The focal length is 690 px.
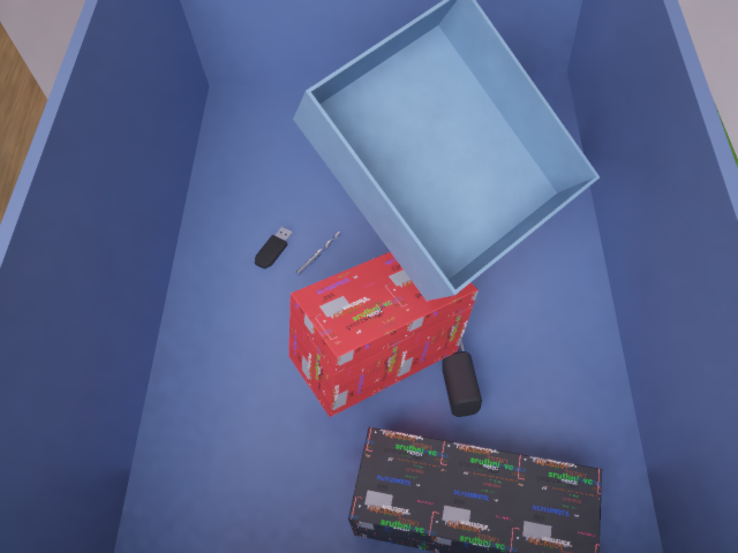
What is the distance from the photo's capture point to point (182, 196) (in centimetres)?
65.9

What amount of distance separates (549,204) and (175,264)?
0.339 m

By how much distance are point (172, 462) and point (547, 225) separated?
37.4 cm

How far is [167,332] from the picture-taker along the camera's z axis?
59.0cm

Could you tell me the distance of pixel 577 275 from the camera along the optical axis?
1.943ft

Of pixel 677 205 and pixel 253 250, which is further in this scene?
pixel 253 250

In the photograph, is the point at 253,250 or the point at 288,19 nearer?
the point at 253,250

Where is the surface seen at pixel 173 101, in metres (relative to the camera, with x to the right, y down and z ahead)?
(-0.180, -0.161, 0.640)

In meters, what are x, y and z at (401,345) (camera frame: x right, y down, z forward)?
(0.022, 0.046, 0.465)

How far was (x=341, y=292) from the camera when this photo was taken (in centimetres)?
45.9

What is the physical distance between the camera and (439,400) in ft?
1.772

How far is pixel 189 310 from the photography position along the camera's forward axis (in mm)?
600

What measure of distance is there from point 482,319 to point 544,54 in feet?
1.010

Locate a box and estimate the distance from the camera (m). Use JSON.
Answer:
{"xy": [370, 331], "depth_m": 0.441}

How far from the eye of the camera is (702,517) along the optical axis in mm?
403

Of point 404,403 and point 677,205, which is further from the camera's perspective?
point 404,403

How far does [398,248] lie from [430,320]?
0.057 meters

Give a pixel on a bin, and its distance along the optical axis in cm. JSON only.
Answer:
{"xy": [444, 145], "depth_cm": 47.3}

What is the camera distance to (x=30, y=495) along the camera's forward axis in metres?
0.391

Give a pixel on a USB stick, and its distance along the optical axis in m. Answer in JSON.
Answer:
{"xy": [272, 248], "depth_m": 0.621}
